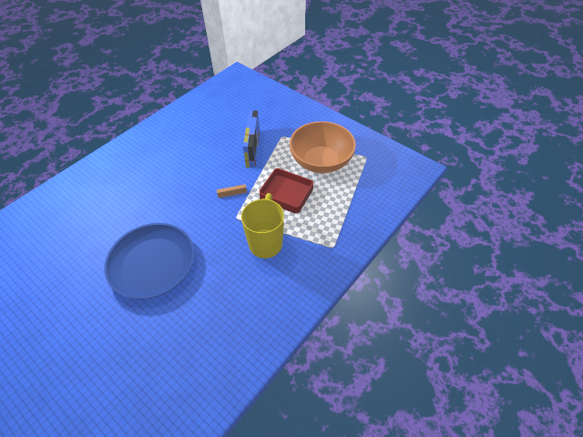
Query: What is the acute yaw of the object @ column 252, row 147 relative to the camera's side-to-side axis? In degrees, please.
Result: 88
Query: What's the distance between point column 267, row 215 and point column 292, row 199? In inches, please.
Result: 4.1
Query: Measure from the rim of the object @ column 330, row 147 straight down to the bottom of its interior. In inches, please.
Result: 1.9
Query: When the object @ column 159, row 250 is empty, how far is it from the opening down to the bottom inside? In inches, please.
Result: 0.8
